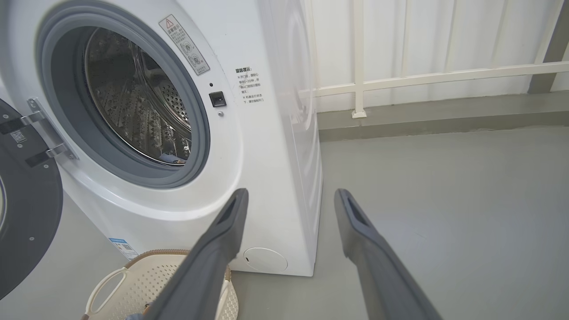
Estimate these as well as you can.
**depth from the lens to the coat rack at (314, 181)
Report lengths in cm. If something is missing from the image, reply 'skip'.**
skip

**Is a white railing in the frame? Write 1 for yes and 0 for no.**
1

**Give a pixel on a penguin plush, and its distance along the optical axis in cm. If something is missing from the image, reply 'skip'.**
skip

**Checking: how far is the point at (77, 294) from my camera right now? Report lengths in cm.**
59.8 cm

